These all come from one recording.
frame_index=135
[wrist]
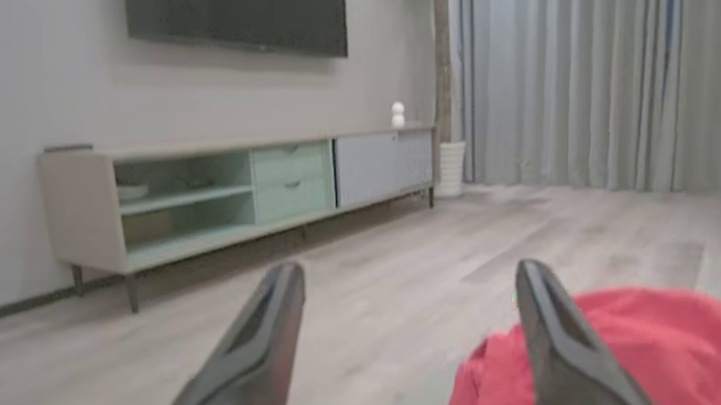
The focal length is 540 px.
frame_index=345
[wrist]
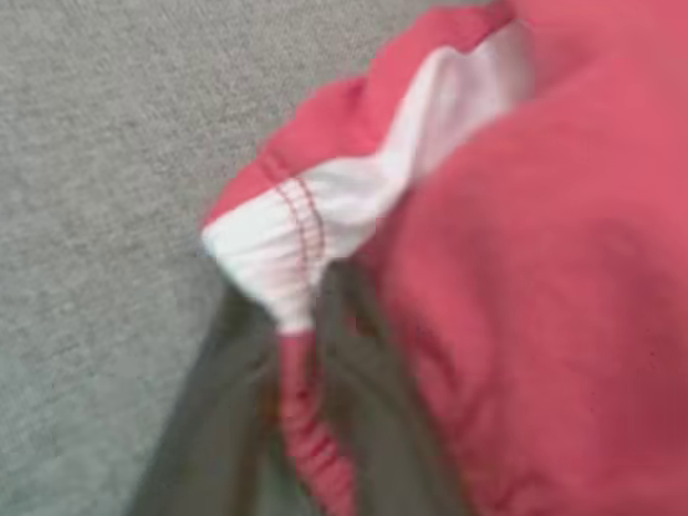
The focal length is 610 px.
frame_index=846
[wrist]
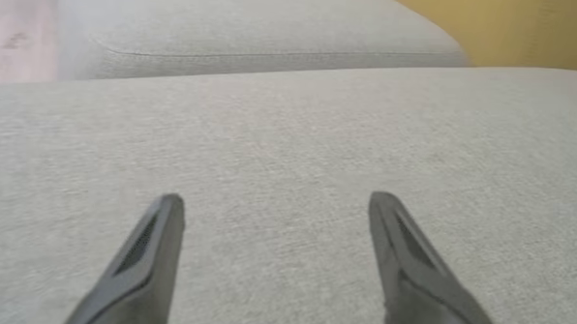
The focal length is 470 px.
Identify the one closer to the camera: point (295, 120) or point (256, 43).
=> point (295, 120)
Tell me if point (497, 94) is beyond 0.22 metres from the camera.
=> yes
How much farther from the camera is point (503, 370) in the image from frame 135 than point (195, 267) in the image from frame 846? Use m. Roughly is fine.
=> 0.1 metres
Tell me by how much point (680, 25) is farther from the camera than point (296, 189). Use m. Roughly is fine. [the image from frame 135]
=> 1.0 metres
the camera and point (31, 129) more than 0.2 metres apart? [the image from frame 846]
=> yes
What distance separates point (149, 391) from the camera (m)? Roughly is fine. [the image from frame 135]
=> 1.2 metres
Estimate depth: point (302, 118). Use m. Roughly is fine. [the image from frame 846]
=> 0.3 metres
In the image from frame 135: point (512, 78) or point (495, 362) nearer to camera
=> point (495, 362)
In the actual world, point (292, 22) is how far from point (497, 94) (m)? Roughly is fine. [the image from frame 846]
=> 0.3 metres
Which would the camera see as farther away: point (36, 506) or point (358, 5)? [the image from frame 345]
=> point (358, 5)
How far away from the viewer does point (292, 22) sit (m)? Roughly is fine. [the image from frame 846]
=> 0.6 metres
